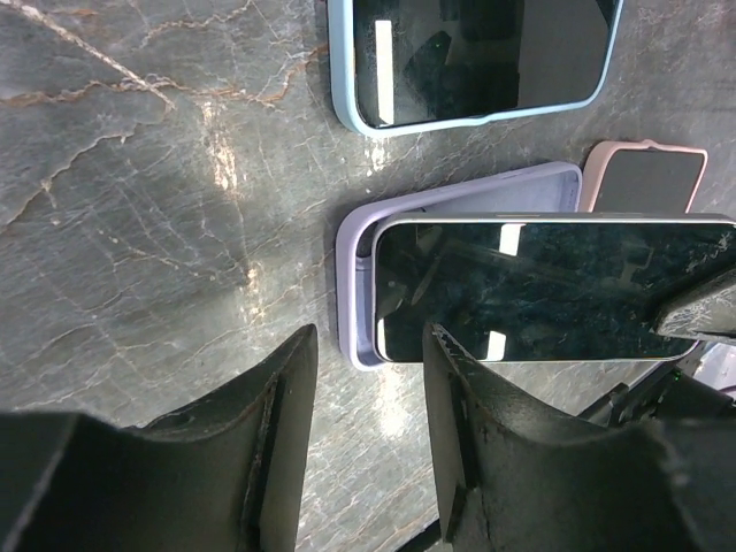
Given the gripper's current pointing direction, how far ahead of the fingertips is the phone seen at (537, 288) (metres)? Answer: 0.03 metres
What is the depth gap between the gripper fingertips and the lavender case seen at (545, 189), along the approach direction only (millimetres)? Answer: 109 millimetres
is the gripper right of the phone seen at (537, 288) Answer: no
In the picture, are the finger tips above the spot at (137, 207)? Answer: no
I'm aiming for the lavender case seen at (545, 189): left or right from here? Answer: right
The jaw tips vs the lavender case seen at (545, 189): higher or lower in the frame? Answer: lower
